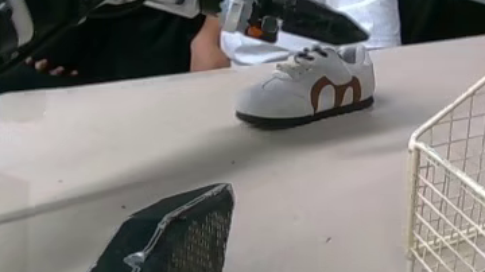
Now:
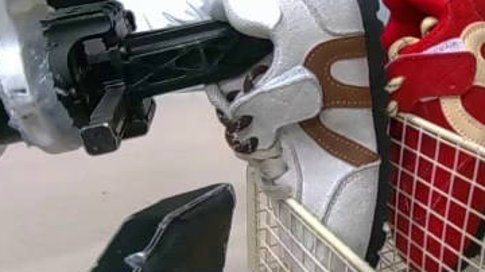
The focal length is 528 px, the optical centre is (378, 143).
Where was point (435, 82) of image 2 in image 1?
out of view
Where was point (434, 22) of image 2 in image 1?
out of view
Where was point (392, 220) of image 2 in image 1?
out of view
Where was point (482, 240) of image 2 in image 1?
out of view
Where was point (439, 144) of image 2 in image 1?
out of view
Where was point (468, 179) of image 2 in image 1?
out of view
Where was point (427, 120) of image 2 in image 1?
out of view
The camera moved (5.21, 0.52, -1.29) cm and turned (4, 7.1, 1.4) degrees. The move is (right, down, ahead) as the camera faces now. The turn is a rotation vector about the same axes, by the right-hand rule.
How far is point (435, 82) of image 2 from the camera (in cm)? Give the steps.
Same point in image 1: out of view, so can't triangulate
Depth ≈ 25.1 cm
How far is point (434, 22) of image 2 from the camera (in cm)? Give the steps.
Same point in image 1: out of view, so can't triangulate
Depth ≈ 25.5 cm
